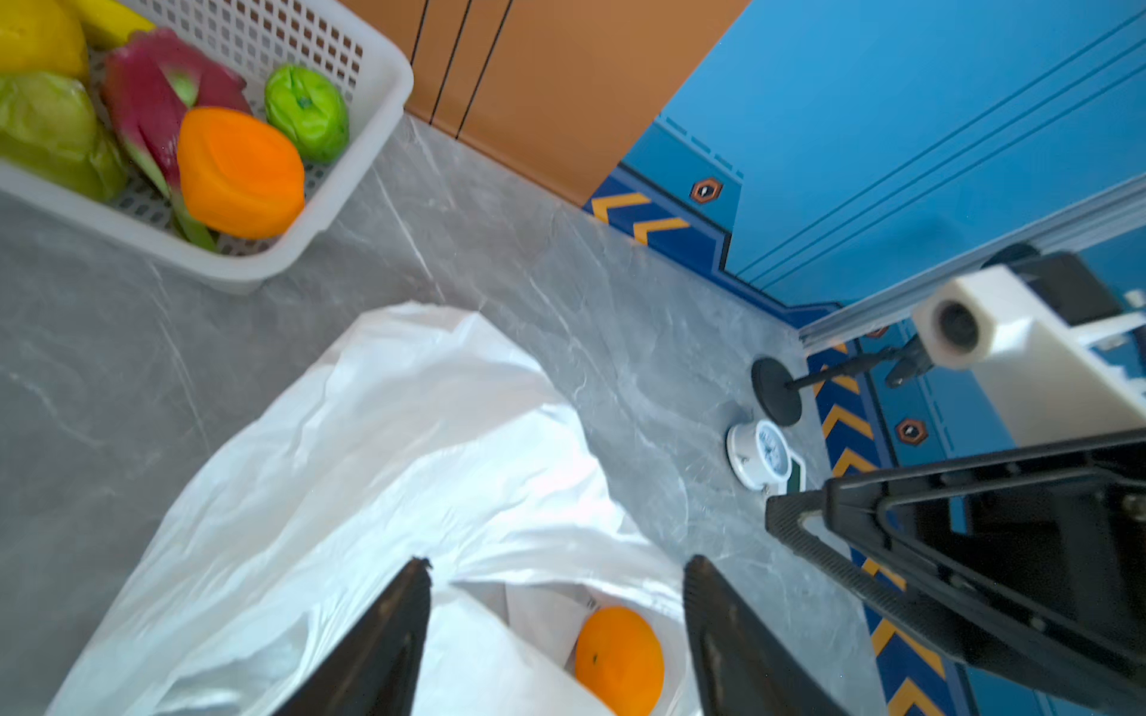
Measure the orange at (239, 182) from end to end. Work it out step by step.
Actual size: about 7.4 cm
Edges: (231, 234), (250, 116)
Size in pixels = sqrt((250 - 231)^2 + (234 - 116)^2) = 120 px
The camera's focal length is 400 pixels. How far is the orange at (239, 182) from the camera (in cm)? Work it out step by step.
Distance = focal length * actual size / size in pixels = 400 * 7.4 / 120 = 24.7 cm
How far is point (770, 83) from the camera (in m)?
0.462
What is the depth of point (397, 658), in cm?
7.6
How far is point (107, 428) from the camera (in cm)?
25.9
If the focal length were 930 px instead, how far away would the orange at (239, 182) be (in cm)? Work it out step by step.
Distance = focal length * actual size / size in pixels = 930 * 7.4 / 120 = 57.4 cm
